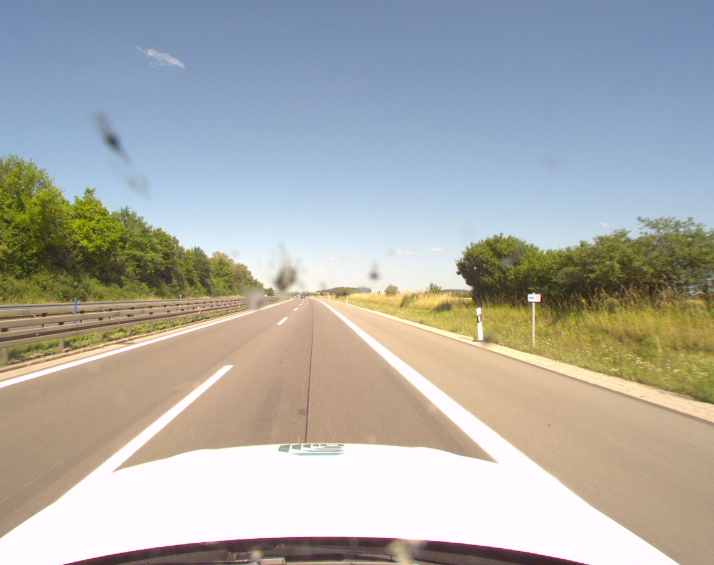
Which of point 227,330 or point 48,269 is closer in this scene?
point 227,330

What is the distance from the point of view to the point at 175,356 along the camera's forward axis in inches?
380

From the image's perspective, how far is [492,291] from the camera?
22377mm

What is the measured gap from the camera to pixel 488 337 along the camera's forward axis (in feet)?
46.5

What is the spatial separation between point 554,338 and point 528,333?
145 cm

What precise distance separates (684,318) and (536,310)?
6.17 m

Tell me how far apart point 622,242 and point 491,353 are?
6996 millimetres

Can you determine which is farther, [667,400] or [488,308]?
[488,308]

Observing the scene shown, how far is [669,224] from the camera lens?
13464mm

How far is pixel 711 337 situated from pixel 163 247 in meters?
69.1

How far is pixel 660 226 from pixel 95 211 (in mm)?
51222

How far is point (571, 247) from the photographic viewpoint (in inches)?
704

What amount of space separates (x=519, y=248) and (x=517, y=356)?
12246mm

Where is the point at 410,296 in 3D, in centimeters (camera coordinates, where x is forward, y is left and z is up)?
(3620, -426, -120)

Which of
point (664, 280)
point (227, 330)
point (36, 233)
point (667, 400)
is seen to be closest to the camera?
point (667, 400)

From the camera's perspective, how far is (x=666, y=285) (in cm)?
1321

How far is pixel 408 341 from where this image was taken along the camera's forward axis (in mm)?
12945

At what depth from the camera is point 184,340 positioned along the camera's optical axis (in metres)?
13.1

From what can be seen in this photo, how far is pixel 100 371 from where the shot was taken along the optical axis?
7675 millimetres

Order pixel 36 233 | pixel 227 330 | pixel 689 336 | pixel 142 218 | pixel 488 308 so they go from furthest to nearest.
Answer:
pixel 142 218, pixel 36 233, pixel 488 308, pixel 227 330, pixel 689 336

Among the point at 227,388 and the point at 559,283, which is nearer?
the point at 227,388

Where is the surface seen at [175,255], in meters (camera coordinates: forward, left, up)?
(69.89, 33.25, 4.89)

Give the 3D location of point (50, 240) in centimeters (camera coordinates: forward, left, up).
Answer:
(4101, 3420, 458)
